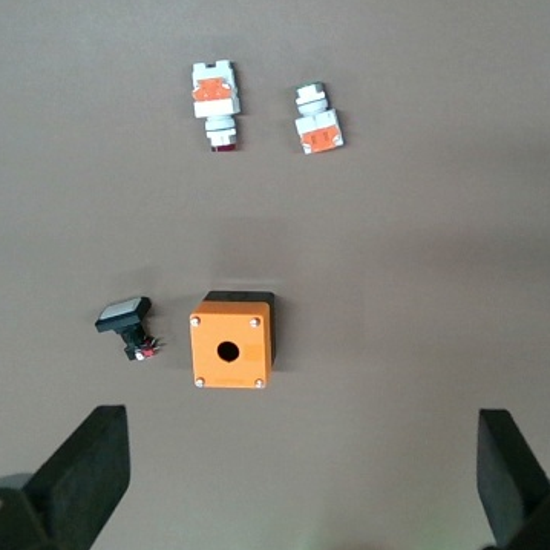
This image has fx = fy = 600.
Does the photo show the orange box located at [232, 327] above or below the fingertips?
In the photo, the orange box located at [232, 327] is above the fingertips.
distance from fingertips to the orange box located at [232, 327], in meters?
It's 0.414 m.
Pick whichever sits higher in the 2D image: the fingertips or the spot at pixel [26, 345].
The spot at pixel [26, 345] is higher in the 2D image.
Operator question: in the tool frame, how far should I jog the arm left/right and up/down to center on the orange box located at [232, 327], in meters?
Move the gripper 0.094 m left and 0.077 m down.
